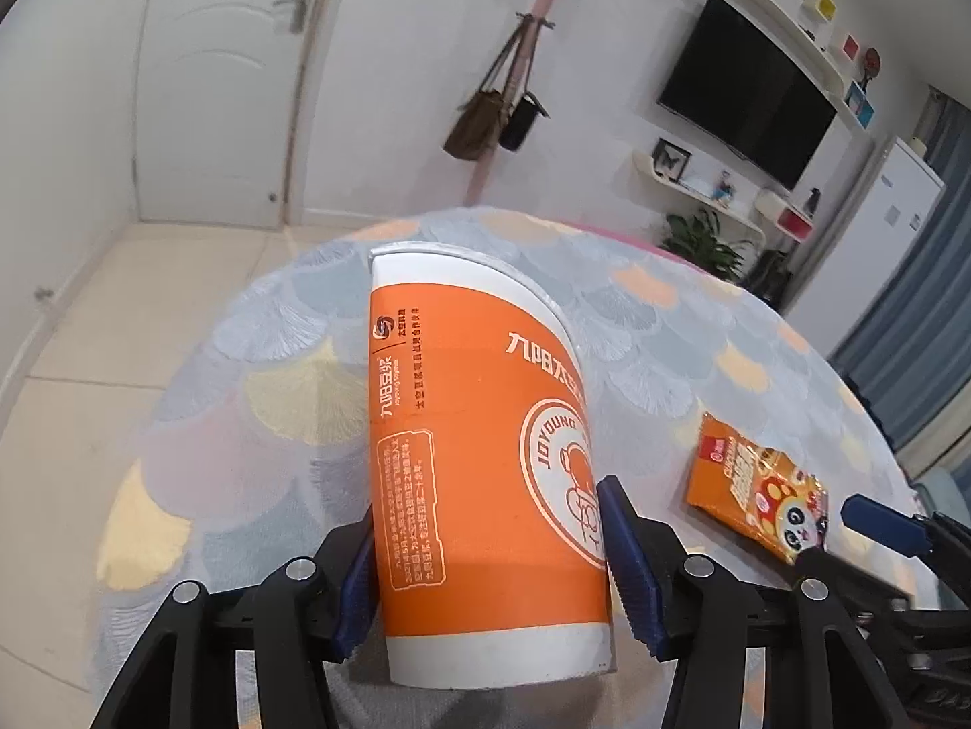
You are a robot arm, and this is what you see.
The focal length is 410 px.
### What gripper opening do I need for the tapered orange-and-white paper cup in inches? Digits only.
2.2

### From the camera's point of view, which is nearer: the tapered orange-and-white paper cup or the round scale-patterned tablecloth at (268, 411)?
tapered orange-and-white paper cup

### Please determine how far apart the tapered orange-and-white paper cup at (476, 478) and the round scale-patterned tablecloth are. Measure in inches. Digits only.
4.1

